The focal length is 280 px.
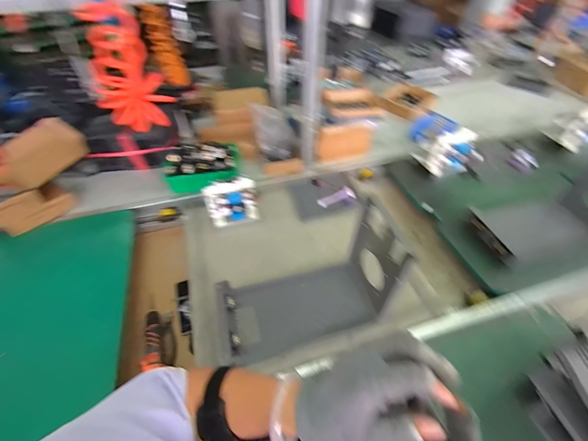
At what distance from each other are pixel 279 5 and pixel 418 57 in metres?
1.187

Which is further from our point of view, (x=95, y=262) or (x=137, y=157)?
(x=137, y=157)

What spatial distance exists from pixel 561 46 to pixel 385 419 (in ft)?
7.342

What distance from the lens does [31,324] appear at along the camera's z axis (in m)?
0.768

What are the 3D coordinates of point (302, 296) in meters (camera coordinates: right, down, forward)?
(0.021, 0.198, 0.734)

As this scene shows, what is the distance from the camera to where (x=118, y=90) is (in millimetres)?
553

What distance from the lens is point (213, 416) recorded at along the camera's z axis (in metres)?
0.288

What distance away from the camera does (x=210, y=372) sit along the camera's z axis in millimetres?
323

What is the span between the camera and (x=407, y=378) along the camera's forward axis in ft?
0.688

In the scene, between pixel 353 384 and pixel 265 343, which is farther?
pixel 265 343

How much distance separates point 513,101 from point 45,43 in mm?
2418

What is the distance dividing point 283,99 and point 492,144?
880mm

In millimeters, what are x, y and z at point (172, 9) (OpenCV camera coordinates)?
(-424, -735, 976)

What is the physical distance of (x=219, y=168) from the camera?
2.996 feet

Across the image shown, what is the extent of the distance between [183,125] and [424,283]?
91.2cm

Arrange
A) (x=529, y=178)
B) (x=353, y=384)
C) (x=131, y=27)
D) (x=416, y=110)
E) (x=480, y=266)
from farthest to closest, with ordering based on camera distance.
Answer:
(x=416, y=110) > (x=529, y=178) > (x=480, y=266) > (x=131, y=27) > (x=353, y=384)

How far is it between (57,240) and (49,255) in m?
0.044

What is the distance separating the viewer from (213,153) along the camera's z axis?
0.922 metres

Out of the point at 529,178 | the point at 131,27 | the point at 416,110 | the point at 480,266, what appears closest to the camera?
the point at 131,27

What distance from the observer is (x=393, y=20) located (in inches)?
81.62

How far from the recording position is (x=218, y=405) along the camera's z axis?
0.292 meters

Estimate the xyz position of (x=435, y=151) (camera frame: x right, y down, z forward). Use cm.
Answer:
(46.6, -22.9, 92.6)

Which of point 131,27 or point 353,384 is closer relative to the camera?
point 353,384
